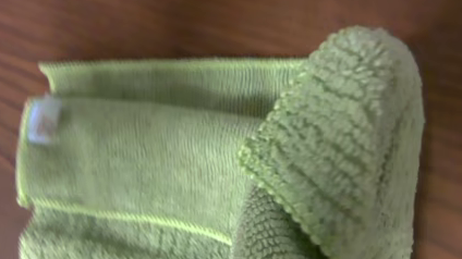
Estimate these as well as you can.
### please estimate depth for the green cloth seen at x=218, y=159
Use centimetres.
16.5 centimetres

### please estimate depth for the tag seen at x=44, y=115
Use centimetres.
18.6 centimetres

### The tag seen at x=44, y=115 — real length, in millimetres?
27 millimetres

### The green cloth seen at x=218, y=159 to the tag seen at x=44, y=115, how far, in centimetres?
10.0 centimetres

